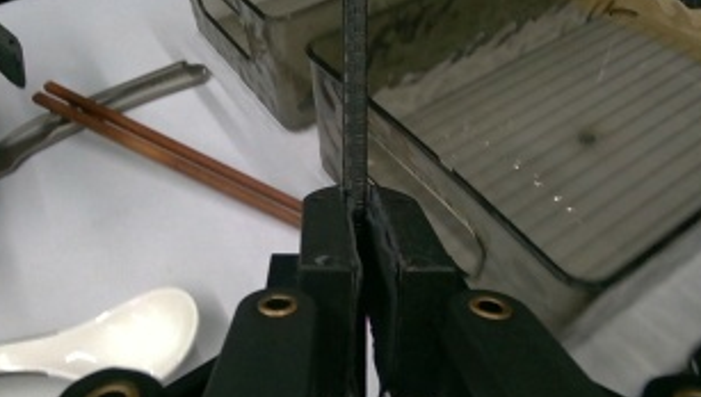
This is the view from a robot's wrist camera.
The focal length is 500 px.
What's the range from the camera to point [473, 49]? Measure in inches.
Depth: 11.7 in.
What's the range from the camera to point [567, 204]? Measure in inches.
Depth: 10.1 in.
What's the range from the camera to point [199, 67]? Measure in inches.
Depth: 13.1 in.
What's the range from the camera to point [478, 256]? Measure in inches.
Depth: 7.2 in.
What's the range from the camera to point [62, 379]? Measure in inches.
Depth: 8.1 in.
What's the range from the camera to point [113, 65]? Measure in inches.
Depth: 13.7 in.
